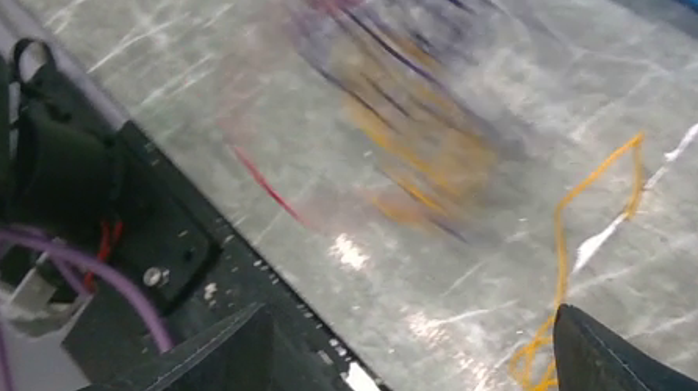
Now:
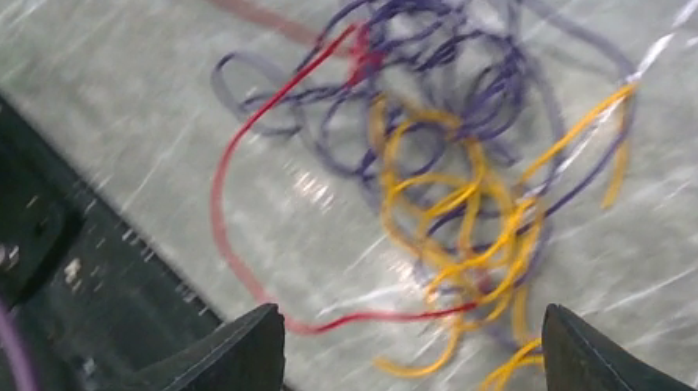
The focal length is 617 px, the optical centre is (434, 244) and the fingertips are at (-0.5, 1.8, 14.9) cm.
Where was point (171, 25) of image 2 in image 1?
[304, 100]
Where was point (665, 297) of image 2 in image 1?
out of view
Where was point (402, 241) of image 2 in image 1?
[488, 274]
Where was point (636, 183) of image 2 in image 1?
[675, 234]
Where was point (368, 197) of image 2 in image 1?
[458, 238]
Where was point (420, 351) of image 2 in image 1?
[500, 362]
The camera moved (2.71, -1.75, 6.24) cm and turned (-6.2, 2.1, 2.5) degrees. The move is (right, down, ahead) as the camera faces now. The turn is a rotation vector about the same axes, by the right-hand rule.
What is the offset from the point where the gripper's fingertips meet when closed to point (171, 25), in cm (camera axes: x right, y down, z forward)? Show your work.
In image 1: (304, 100)
Lens distortion: small
Without the rotation = (304, 100) rotated by (6.2, -2.1, -2.5) degrees = (268, 33)
Parallax in x = 268 - 171 = 97 px
Pixels from centre = 268 - 434 = -166 px
Depth = (focal length * move right - pixels from centre * move ahead) / parallax = (617 * 2.71 - (-166) * 6.24) / 97 = (1672.07 - (-1035.84)) / 97 = 2707.91 / 97 = 27.9 cm
Right of the camera = (x - centre x) * depth / focal length = (171 - 434) * 27.9 / 617 = -11.9 cm
Down from the camera = (y - centre y) * depth / focal length = (25 - 244) * 27.9 / 617 = -9.9 cm
Offset = (right, down, depth) - fingertips = (-11.9, -9.9, 27.9) - (-0.5, 1.8, 14.9) = (-11.4, -11.7, 13.0) cm
Is that point where the fingertips would close? no
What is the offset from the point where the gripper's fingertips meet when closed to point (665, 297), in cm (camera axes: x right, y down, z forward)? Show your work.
In image 1: out of view, so can't triangulate
Depth by eye ~ 20.7 cm
Right of the camera = (x - centre x) * depth / focal length = (665 - 434) * 20.7 / 617 = 7.7 cm
Down from the camera = (y - centre y) * depth / focal length = (297 - 244) * 20.7 / 617 = 1.8 cm
Offset = (right, down, depth) - fingertips = (7.7, 1.8, 20.7) - (-0.5, 1.8, 14.9) = (8.2, 0.0, 5.8) cm
Is that point where the fingertips would close? no
